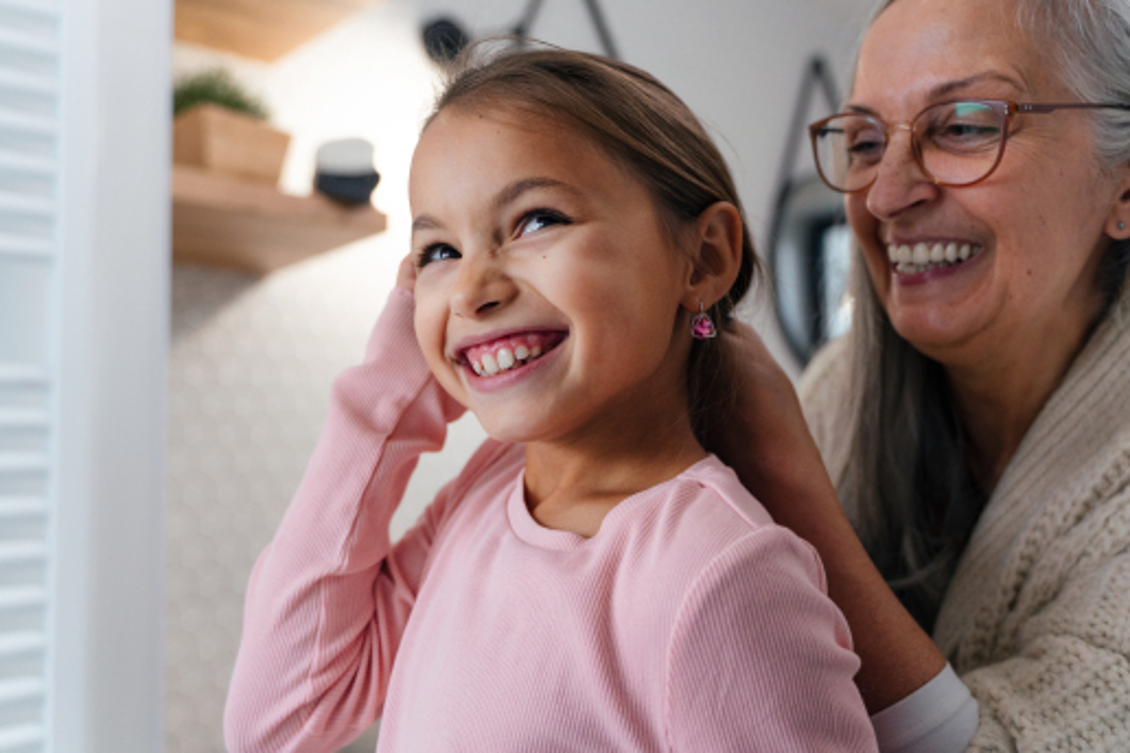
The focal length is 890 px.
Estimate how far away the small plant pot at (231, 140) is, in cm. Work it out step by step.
Opposite edges: (172, 128), (286, 154)
Actual size ~ 10.5 cm
Size in pixels = sqrt((286 - 172)**2 + (154 - 128)**2) = 117 px
Distance from the camera = focal length * actual size / size in pixels = 890 * 10.5 / 117 = 79.9 cm
